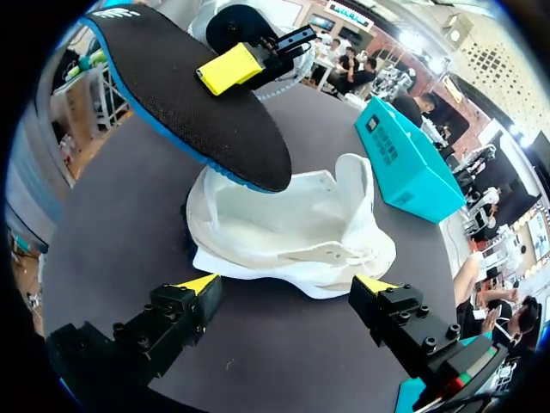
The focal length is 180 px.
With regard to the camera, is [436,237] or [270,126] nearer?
[270,126]

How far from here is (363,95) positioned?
3.375 meters

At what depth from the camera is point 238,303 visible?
0.187m

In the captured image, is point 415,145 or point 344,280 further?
point 415,145

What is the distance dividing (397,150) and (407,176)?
8.3 centimetres

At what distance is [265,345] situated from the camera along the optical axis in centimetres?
16.9

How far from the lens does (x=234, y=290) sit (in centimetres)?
19.3

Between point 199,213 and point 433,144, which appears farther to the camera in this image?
point 433,144

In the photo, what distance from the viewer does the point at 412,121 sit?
4.226ft

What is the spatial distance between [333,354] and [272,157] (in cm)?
25.0

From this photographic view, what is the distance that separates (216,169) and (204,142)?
13mm

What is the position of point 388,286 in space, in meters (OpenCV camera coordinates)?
(0.053, 0.039, 0.078)

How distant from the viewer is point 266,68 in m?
0.133

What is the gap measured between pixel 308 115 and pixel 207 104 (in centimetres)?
47.8

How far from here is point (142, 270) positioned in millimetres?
158

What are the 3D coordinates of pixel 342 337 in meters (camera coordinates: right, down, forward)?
(0.077, 0.176, 0.200)

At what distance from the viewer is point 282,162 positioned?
0.125 m
